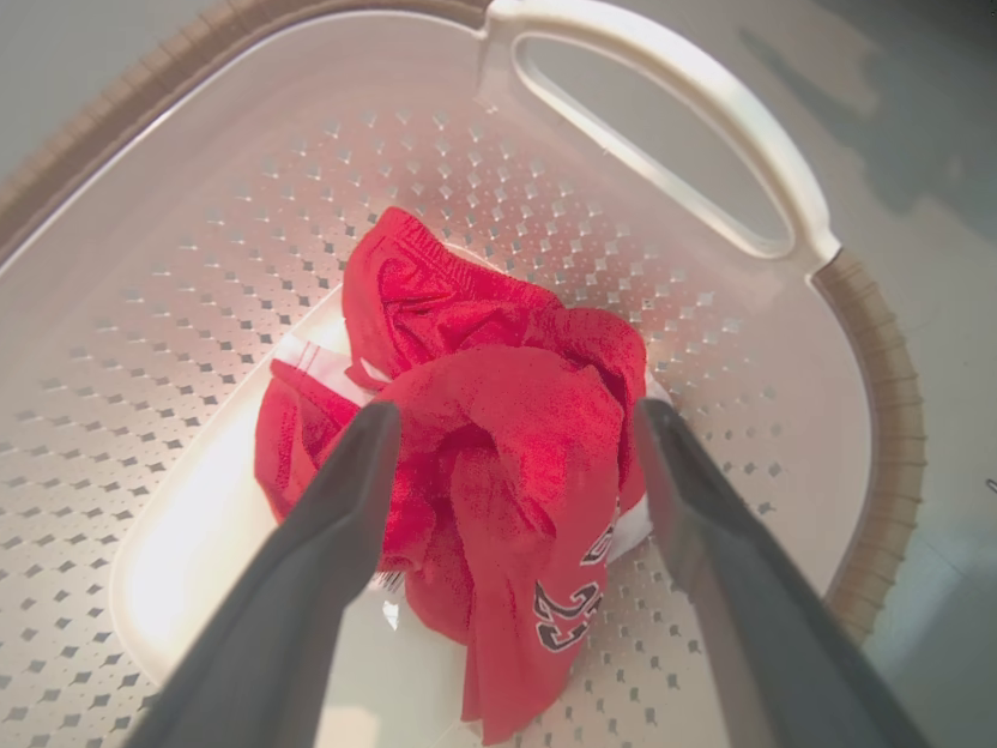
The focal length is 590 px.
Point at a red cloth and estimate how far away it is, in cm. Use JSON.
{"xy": [514, 368], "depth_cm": 20.6}
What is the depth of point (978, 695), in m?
0.287
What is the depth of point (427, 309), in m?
0.249
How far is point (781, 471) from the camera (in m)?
0.193
